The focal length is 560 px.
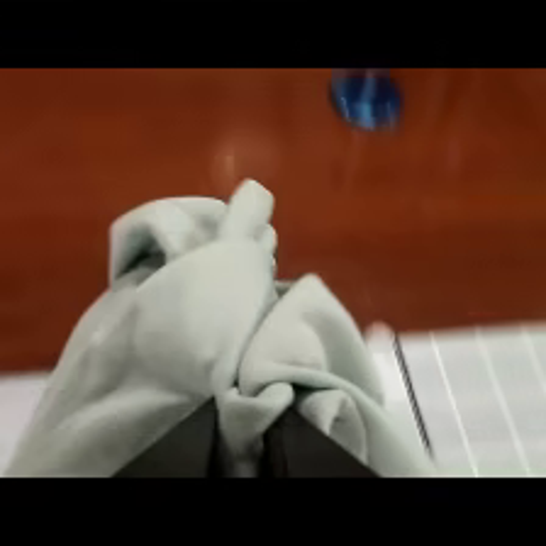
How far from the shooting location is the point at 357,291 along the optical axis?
1.889ft

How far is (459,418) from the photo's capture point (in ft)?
1.681

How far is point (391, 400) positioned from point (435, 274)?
16.3 centimetres

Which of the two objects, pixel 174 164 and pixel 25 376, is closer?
pixel 25 376

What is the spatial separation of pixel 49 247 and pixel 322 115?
1.247 feet

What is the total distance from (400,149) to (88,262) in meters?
0.404

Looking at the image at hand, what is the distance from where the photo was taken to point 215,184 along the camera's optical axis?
0.640 meters

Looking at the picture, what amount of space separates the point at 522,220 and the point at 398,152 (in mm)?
165

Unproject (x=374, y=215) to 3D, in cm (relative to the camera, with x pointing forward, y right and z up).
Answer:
(63.3, 15.6, 10.0)

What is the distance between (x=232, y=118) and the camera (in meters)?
0.700

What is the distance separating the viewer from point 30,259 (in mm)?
566

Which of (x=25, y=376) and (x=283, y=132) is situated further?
(x=283, y=132)

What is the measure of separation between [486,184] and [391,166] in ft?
0.377

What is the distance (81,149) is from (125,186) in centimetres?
7.8

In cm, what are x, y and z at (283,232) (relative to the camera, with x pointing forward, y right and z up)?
(61.0, 5.2, 7.8)

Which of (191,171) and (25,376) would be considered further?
(191,171)

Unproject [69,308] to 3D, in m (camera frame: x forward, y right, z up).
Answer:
(0.539, -0.161, -0.004)

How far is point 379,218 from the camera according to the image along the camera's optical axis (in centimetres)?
63.2

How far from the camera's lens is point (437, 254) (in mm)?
610

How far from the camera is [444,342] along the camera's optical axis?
550mm

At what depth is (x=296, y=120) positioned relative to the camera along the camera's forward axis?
707mm
